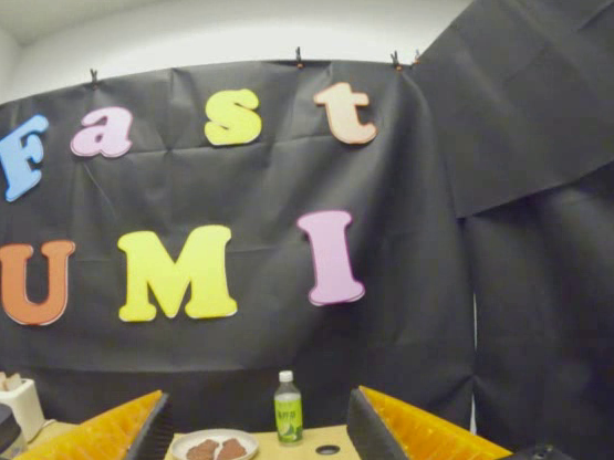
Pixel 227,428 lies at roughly 861 mm from the camera.
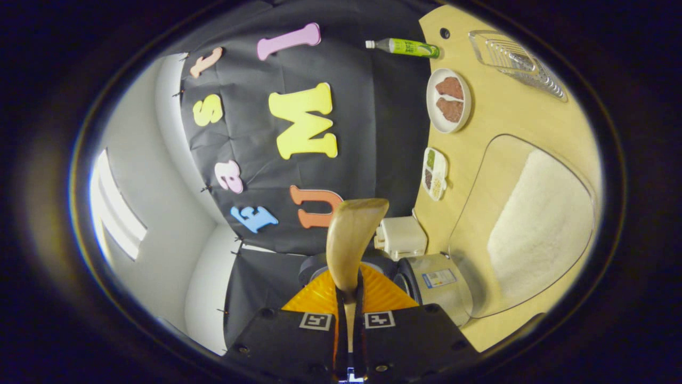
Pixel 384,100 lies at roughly 536 mm from the camera.
